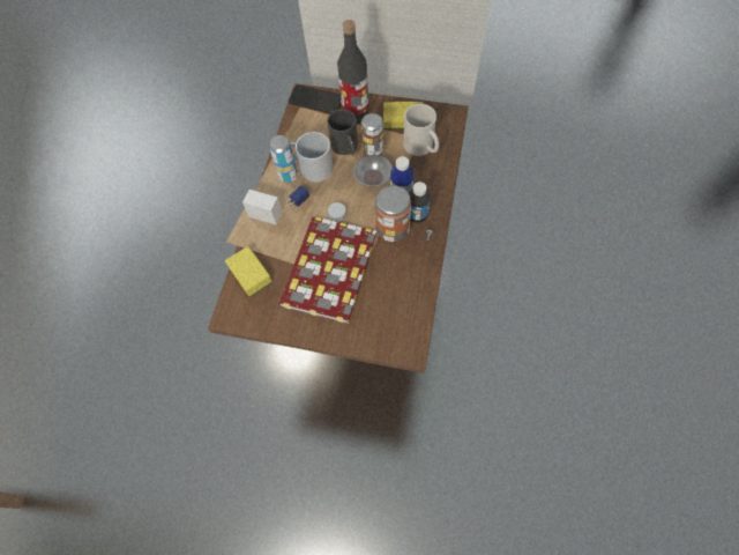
From the lens, the book seen at (328, 269) is about 1.30 metres away.
From the lens, the surface at (364, 467) is about 1.75 metres away.
From the lens, the sponge seen at (248, 271) is about 1.28 metres away.
From the lens, the bottle seen at (419, 202) is about 1.29 metres away.
From the lens, the surface at (193, 90) is about 2.50 metres away.
From the lens, the surface at (364, 369) is about 1.89 metres away.
In camera coordinates, the surface at (254, 414) has a depth of 1.84 metres.
The surface at (407, 133) appears at a camera distance of 1.41 metres.
